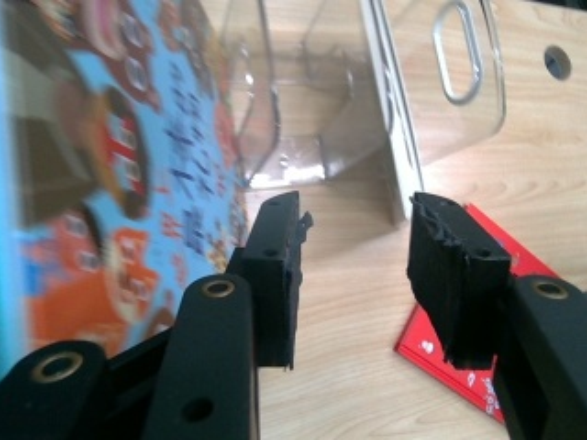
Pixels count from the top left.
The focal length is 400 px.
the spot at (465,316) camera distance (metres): 0.077
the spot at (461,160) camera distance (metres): 0.431
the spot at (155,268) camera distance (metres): 0.142
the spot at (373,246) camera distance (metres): 0.381
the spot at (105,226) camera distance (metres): 0.118
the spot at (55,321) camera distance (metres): 0.082
